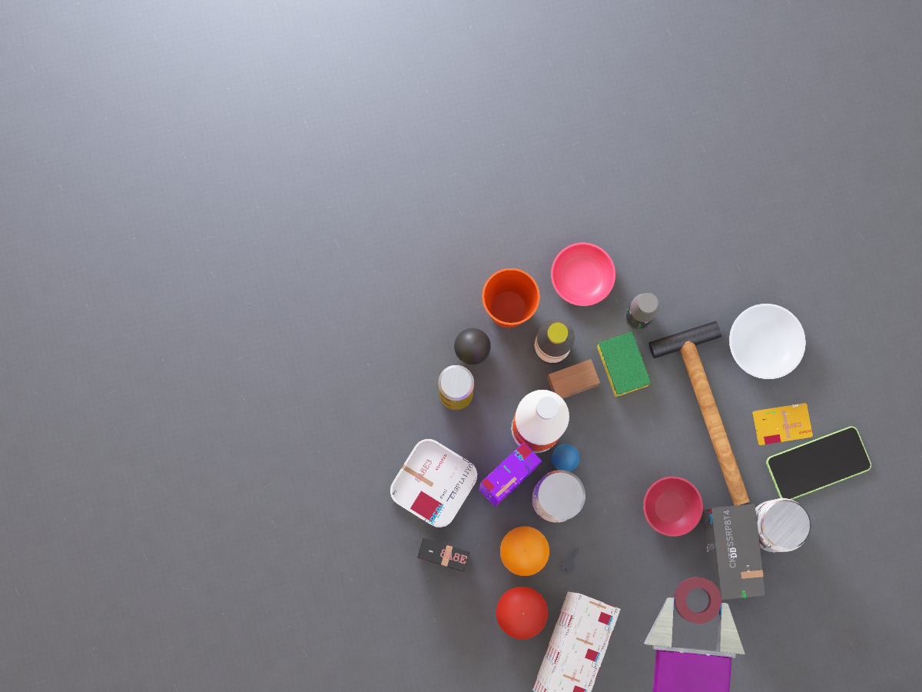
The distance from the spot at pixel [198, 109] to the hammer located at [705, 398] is 3ft.
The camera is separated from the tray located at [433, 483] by 8ft.
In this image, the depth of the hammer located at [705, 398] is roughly 8ft.
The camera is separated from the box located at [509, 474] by 7ft.
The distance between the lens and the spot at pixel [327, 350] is 8ft.
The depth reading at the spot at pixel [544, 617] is 7ft.
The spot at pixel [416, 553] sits 7ft from the camera.
